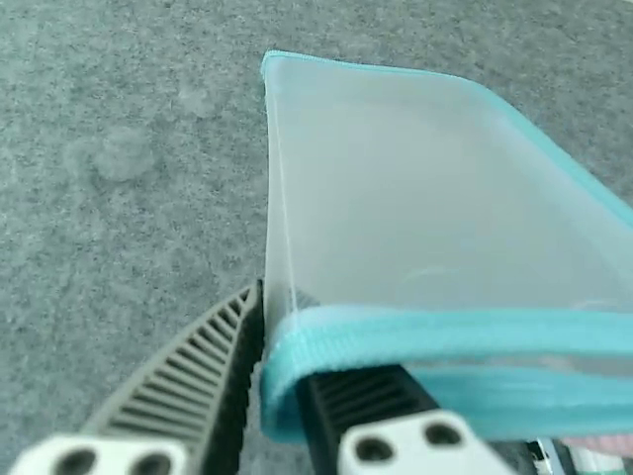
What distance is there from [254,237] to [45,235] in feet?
0.313

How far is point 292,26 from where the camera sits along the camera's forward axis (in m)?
0.262

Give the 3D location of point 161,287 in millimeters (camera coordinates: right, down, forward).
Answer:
(-70, 21, 204)

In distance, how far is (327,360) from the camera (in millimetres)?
92

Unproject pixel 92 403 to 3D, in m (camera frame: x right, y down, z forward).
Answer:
(-0.092, 0.067, 0.186)

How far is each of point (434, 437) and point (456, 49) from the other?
0.250 meters

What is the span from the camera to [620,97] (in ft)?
0.868

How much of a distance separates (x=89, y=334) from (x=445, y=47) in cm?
24.6

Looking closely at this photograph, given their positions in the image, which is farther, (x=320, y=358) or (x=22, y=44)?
(x=22, y=44)

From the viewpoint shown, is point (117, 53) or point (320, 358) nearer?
point (320, 358)

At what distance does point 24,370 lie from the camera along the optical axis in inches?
7.39

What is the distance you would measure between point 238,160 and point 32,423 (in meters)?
0.146

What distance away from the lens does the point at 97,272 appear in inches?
8.02

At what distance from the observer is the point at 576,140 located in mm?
253

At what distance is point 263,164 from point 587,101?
193 mm

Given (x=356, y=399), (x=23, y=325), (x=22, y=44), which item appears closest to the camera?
(x=356, y=399)

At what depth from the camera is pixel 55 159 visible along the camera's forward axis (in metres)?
0.220

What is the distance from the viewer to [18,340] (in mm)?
191

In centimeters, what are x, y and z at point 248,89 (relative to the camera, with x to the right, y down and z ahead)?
(-3.6, -8.2, 24.3)

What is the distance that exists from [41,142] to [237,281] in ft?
0.399

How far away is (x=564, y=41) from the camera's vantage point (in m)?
0.276

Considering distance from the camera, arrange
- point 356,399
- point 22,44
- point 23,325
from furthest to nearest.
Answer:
point 22,44 → point 23,325 → point 356,399

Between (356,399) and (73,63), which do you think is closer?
(356,399)
